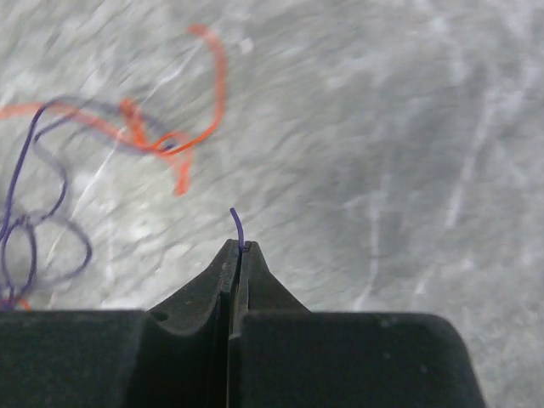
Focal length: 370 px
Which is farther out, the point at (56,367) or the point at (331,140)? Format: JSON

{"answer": "point at (331,140)"}

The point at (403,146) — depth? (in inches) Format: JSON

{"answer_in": 8}

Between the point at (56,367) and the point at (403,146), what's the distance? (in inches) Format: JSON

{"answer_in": 8}

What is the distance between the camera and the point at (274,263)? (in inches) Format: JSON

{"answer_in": 9}

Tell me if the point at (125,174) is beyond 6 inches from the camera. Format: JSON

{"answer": true}

